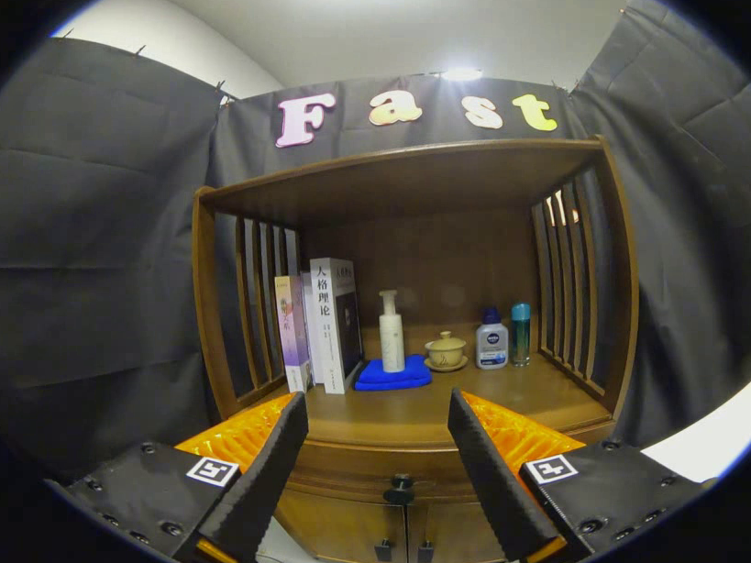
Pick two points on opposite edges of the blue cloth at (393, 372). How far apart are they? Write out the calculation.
Actual span ≈ 12.4 cm
Edges: (357, 377), (428, 369)
Apparent span = sqrt((428 - 357)^2 + (377 - 369)^2) = 71 px
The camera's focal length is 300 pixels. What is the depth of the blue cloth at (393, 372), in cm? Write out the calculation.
Depth = focal length * actual span / apparent span = 300 * 12.4 / 71 = 52.4 cm
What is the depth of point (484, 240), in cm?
62.6
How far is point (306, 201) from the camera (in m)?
0.453
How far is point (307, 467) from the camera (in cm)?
33.0
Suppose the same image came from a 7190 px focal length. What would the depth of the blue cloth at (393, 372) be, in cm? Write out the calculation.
Depth = focal length * actual span / apparent span = 7190 * 12.4 / 71 = 1255.7 cm
